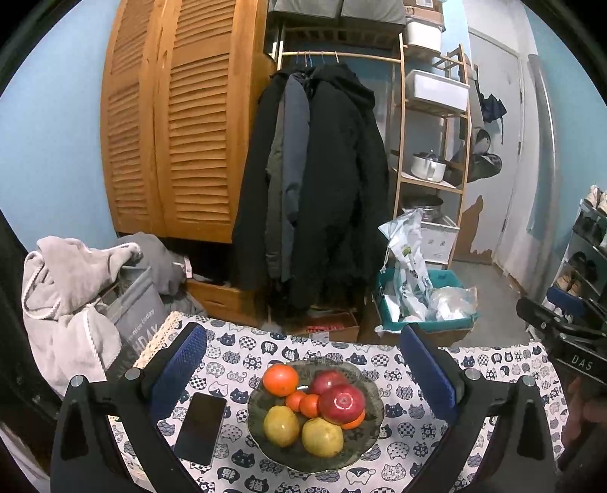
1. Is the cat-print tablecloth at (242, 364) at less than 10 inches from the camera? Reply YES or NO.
NO
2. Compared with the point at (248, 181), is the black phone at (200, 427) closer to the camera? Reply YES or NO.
YES
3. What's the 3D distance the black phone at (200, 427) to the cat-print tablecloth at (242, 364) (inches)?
7.0 inches
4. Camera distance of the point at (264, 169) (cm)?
62.7 centimetres
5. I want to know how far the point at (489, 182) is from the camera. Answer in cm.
134.6 centimetres
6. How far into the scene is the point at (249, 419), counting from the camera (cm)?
30.9 centimetres
